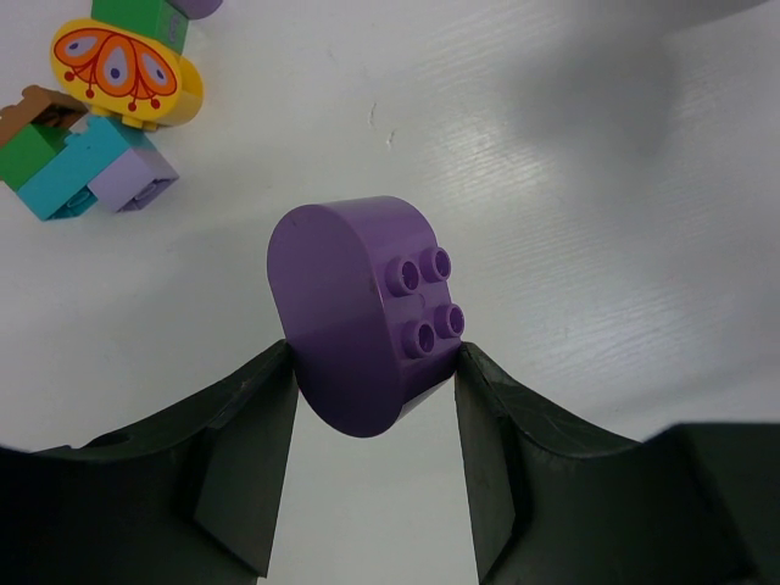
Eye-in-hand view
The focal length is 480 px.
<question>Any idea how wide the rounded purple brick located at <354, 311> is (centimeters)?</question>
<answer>4.8 cm.</answer>
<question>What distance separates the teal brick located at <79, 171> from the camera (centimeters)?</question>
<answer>24.3 cm.</answer>
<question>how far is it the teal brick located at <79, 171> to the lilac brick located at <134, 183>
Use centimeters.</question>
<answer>2.8 cm.</answer>
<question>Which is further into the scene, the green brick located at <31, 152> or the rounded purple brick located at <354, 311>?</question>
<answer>The green brick.</answer>
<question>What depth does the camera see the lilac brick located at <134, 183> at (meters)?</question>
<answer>0.245 m.</answer>
